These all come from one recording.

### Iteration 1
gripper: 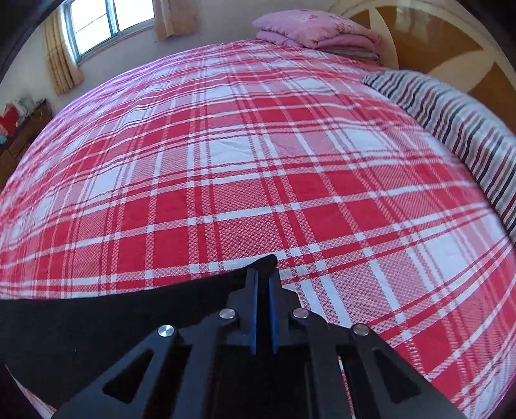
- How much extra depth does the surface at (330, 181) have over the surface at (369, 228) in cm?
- 3.1 cm.
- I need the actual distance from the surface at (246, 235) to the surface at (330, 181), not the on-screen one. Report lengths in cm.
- 9.7 cm.
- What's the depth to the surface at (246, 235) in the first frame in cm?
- 15.6 cm.

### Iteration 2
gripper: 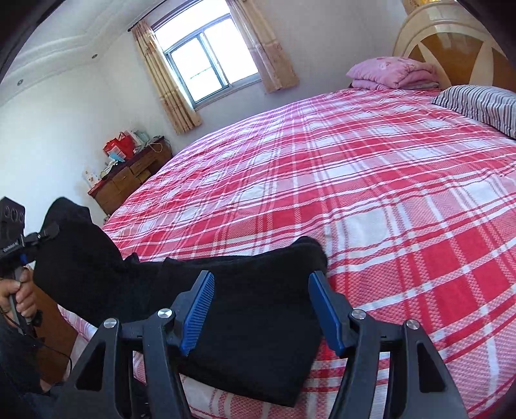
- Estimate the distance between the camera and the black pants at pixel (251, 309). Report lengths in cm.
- 14.9 cm.

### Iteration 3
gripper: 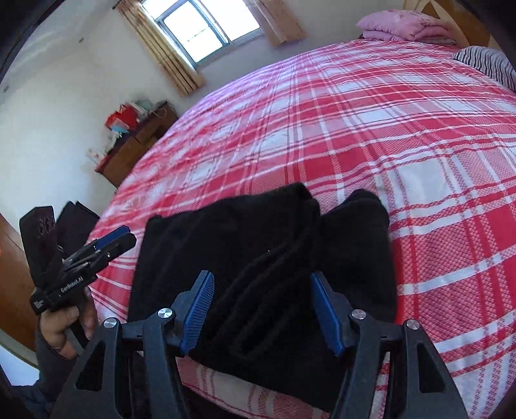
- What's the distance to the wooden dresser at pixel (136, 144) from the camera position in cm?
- 171.2 cm.
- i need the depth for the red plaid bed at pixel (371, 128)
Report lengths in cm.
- 20.4 cm.
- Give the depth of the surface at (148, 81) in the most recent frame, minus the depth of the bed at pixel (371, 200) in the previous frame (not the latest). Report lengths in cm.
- 163.8 cm.
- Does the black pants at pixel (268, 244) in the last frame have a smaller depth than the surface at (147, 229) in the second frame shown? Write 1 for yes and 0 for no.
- 1
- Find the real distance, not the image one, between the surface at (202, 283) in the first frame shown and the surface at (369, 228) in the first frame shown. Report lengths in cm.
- 14.1 cm.
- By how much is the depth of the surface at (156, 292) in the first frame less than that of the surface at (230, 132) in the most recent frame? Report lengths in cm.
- 30.5 cm.
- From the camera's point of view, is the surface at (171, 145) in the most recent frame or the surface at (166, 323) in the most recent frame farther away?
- The surface at (171, 145) in the most recent frame.
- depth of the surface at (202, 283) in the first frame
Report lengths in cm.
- 13.1 cm.
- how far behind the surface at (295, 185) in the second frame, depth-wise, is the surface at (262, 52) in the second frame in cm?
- 113.9 cm.
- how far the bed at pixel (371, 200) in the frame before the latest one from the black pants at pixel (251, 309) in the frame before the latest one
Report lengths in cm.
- 17.2 cm.
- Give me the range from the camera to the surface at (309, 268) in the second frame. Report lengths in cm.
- 15.1 cm.
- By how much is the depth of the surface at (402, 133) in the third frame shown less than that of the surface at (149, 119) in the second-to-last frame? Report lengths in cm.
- 206.2 cm.
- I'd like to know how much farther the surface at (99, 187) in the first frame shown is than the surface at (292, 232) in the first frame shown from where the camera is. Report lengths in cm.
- 3.9 cm.
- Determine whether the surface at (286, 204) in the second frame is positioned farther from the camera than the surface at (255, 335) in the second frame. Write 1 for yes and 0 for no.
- 1
